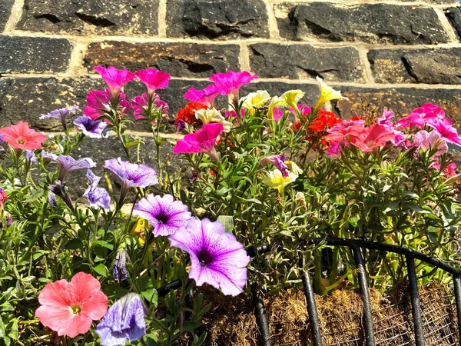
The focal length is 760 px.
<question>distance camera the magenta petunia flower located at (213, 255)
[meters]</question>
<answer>Somewhere near 0.732 meters.</answer>
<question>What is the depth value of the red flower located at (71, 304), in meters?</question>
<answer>0.751 meters.</answer>
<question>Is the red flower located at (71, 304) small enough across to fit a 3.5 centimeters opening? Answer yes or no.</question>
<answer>No.</answer>
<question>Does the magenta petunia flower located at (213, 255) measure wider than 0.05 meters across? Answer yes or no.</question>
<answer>Yes.</answer>
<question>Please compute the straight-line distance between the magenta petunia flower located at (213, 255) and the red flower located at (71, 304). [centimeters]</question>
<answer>The distance is about 15.1 centimeters.</answer>
